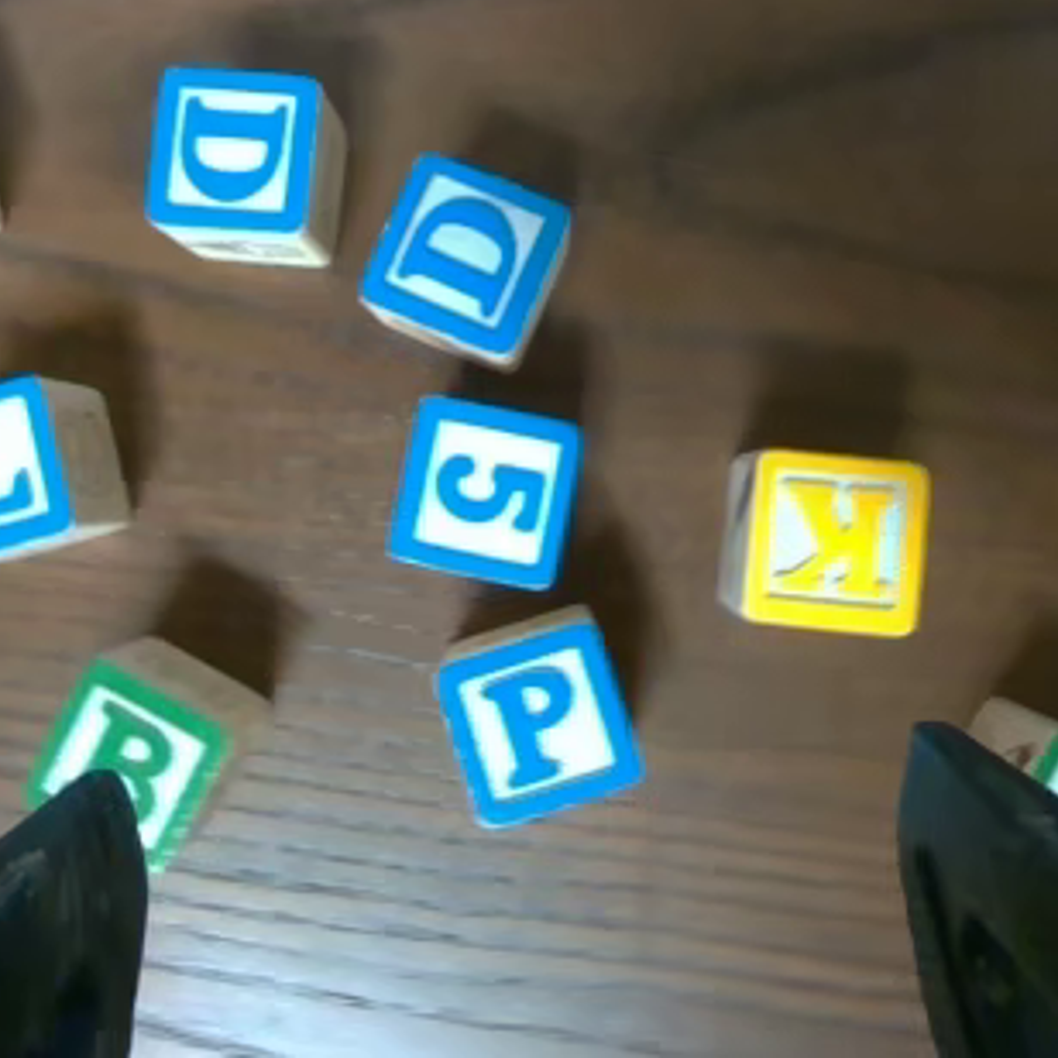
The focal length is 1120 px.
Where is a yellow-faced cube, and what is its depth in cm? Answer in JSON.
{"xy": [826, 527], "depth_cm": 19.6}
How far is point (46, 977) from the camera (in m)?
0.077
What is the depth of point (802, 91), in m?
0.231
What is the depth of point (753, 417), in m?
0.228
